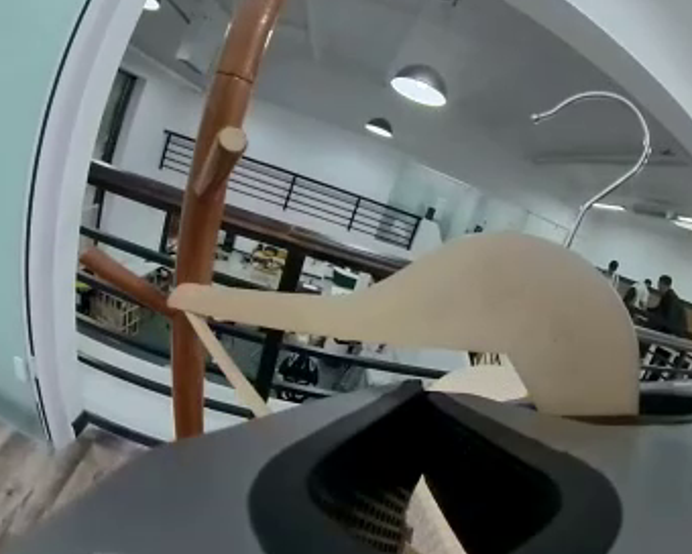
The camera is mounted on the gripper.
<question>How far is the brown rack at (249, 66) from where the picture was taken? Tell me briefly.</question>
<answer>Somewhere near 21.2 cm.</answer>
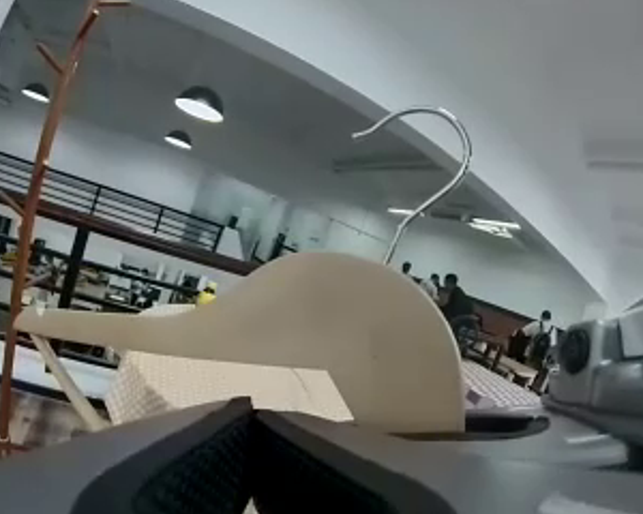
<question>How far is the point at (491, 153) from where the picture was taken? Tell me briefly.</question>
<answer>Somewhere near 277.9 cm.</answer>
